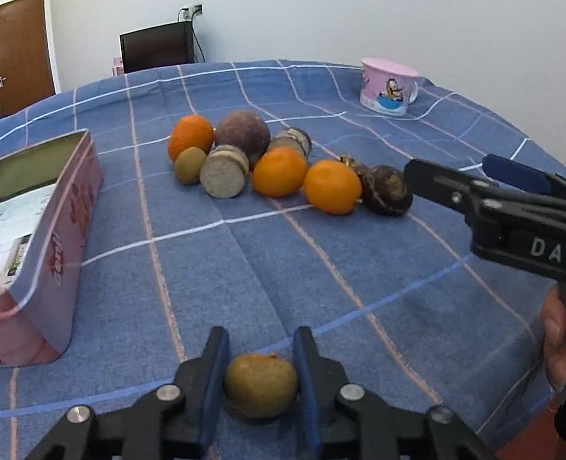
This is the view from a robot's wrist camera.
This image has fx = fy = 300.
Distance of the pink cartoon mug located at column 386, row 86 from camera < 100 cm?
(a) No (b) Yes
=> b
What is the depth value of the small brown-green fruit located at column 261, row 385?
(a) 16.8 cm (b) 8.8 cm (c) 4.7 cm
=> b
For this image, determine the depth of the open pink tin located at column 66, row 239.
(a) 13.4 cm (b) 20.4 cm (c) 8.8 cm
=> a
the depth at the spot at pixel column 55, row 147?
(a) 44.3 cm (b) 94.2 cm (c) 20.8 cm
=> c
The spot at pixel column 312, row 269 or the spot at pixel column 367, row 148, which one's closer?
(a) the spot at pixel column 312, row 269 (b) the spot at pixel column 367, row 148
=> a
